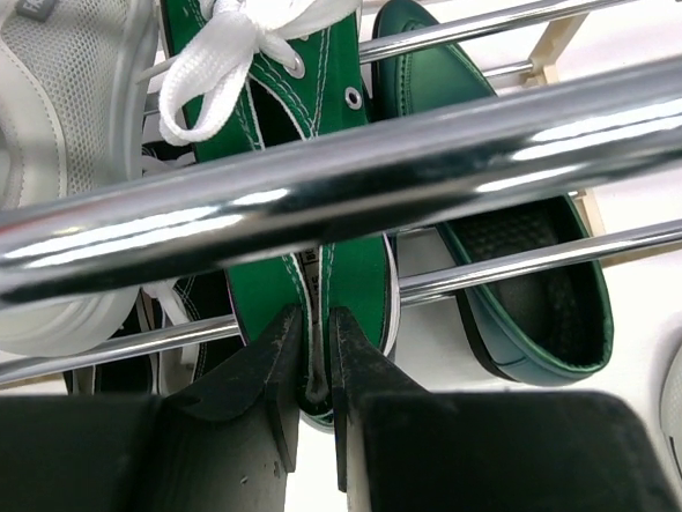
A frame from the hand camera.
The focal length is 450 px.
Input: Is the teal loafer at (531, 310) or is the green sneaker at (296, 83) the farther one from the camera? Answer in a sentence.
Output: Between the teal loafer at (531, 310) and the green sneaker at (296, 83), the one lying at greater depth is the teal loafer.
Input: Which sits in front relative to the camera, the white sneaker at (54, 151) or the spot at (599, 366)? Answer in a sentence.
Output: Of the spot at (599, 366) and the white sneaker at (54, 151), the one nearer the lens is the white sneaker at (54, 151).
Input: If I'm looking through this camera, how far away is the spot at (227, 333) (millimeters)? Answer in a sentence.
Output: From the lens, the spot at (227, 333) is about 203 mm away.
